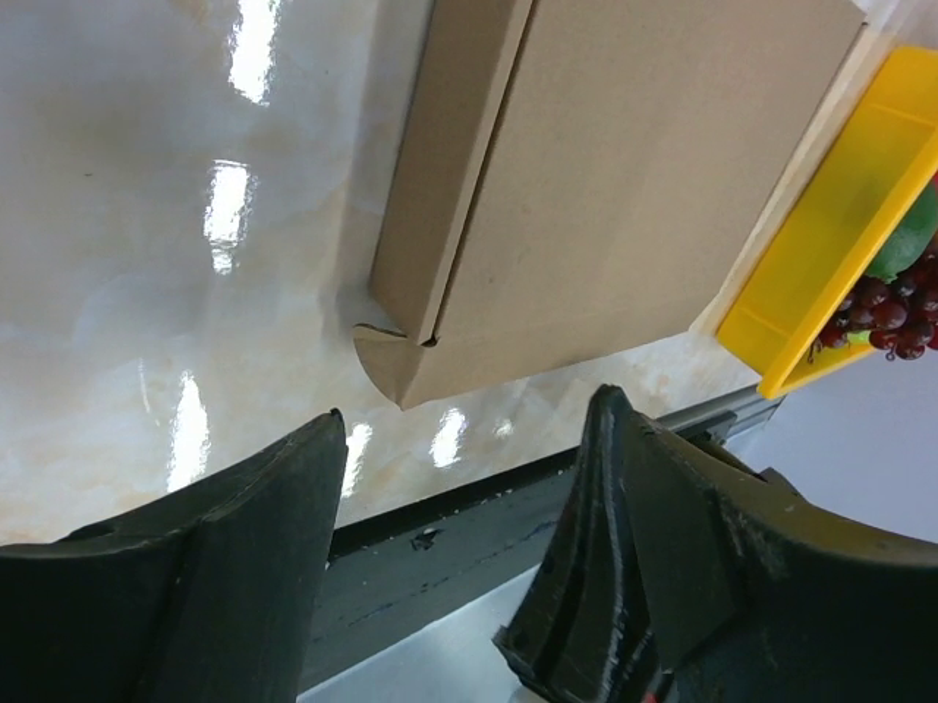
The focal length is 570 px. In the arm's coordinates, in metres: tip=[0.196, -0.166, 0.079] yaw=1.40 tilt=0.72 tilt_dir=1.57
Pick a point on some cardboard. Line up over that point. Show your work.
Cardboard: at (597, 147)
Going straight down, the gripper lands at: (372, 328)
Error right in the image ~ 0.072 m
Error up in the image ~ 0.044 m
Image right, in the arm's axes = (cos(yaw), sin(yaw)) = (cos(1.40), sin(1.40)) = (0.170, 0.985)
Image up, in the arm's axes = (-sin(yaw), cos(yaw)) = (-0.985, 0.170)
Move = error right * image right + error up * image up = 0.072 * (0.170, 0.985) + 0.044 * (-0.985, 0.170) = (-0.031, 0.078) m
New position = tip + move = (0.196, -0.166) + (-0.031, 0.078) = (0.165, -0.088) m
Length of the move = sqrt((-0.031)**2 + 0.078**2) = 0.084 m
Lined up to begin with (within 0.02 m)? 0.084 >= 0.02, so no
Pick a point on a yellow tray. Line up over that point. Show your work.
Yellow tray: at (881, 161)
Going straight down, the gripper lands at: (372, 328)
Error right in the image ~ 0.348 m
Error up in the image ~ -0.043 m, after correcting for the viewing angle (in raw pixels, the point is above the landing spot)
Image right, in the arm's axes = (cos(yaw), sin(yaw)) = (cos(1.40), sin(1.40)) = (0.170, 0.985)
Image up, in the arm's axes = (-sin(yaw), cos(yaw)) = (-0.985, 0.170)
Move = error right * image right + error up * image up = 0.348 * (0.170, 0.985) + (-0.043) * (-0.985, 0.170) = (0.102, 0.335) m
New position = tip + move = (0.196, -0.166) + (0.102, 0.335) = (0.298, 0.169) m
Length of the move = sqrt(0.102**2 + 0.335**2) = 0.350 m
Lined up to begin with (within 0.02 m)? 0.350 >= 0.02, so no
